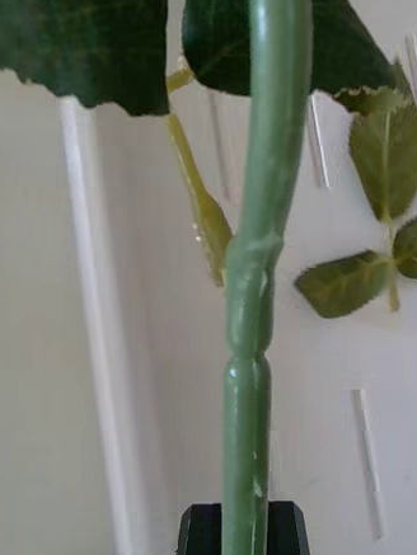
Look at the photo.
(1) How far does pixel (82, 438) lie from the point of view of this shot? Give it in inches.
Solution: 9.5in.
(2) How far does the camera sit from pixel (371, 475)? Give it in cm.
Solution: 23.6cm.
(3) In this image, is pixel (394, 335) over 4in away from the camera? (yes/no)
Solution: Yes.
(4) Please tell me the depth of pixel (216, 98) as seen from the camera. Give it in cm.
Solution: 24.0cm.
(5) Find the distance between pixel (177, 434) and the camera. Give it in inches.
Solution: 9.2in.
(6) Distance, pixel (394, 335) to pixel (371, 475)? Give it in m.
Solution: 0.068m.
